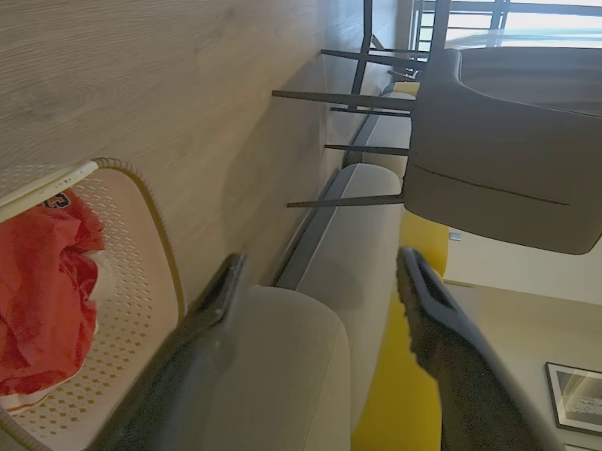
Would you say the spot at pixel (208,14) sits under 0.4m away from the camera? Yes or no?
No
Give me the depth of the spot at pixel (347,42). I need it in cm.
175.5cm
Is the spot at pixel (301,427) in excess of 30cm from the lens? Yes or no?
Yes
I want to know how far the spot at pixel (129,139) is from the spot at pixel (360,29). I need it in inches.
69.3in
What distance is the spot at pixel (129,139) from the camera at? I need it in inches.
23.5in
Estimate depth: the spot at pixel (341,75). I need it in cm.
172.9cm
